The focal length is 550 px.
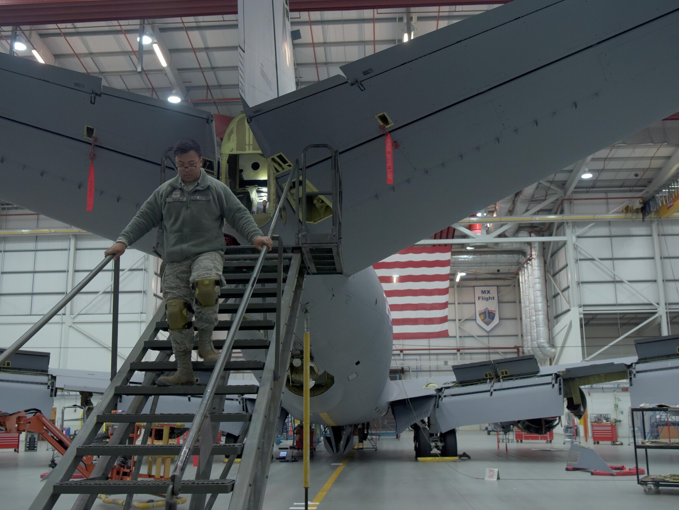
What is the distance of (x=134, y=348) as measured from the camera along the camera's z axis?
411cm

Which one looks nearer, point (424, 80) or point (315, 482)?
point (424, 80)

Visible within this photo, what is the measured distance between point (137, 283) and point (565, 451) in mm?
20651

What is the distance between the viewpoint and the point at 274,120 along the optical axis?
4.27m

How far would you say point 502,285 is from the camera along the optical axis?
121ft

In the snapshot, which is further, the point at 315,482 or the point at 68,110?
the point at 315,482

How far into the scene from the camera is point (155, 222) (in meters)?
3.93

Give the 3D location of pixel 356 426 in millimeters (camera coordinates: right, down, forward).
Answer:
(426, 4322, 13746)

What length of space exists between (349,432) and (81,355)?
63.5 ft

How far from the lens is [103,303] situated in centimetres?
2738

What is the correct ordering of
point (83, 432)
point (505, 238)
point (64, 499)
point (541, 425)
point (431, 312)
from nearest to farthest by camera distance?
point (83, 432) → point (64, 499) → point (541, 425) → point (431, 312) → point (505, 238)

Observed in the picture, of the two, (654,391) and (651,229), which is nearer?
(654,391)

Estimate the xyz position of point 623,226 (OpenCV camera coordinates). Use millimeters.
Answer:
(14571, -1442, 28199)

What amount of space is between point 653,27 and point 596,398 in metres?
27.8

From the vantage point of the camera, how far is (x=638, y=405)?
381 inches

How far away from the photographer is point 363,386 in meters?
8.47

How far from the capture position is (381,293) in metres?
7.54

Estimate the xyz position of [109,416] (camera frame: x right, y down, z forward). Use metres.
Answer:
(-1.46, 1.02, 3.44)

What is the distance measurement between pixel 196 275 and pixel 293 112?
149 centimetres

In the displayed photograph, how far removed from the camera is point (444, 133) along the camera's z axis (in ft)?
13.7

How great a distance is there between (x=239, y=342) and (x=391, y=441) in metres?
21.4

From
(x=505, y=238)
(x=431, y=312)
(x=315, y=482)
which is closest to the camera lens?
(x=315, y=482)

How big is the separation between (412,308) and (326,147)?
608 inches
